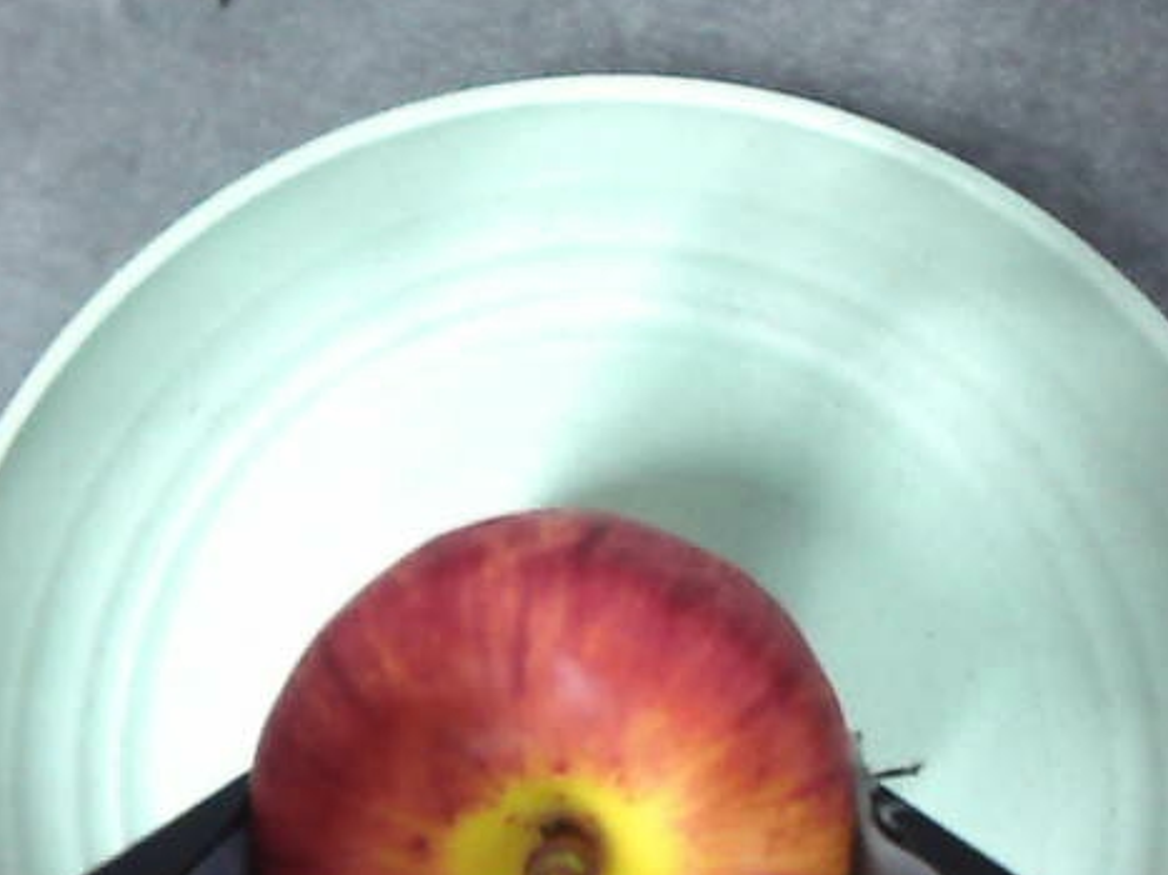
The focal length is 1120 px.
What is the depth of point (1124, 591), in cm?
16.1
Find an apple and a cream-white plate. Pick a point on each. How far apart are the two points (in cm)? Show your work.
Apple: pixel (553, 763), depth ≈ 10.5 cm
Cream-white plate: pixel (726, 313), depth ≈ 17.6 cm
Gap in the image plane ≈ 6.5 cm
Depth gap = 17.6 - 10.5 = 7.1 cm
Straight-line distance = sqrt(gap in the image plane^2 + depth gap^2) = sqrt(6.5^2 + 7.1^2) = 9.6 cm
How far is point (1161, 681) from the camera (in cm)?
15.9
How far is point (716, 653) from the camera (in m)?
0.11
